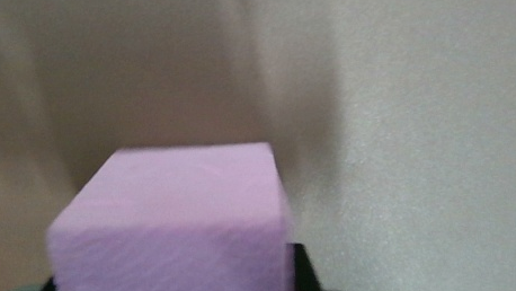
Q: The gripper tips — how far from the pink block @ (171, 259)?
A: My estimate: 2.2 inches.
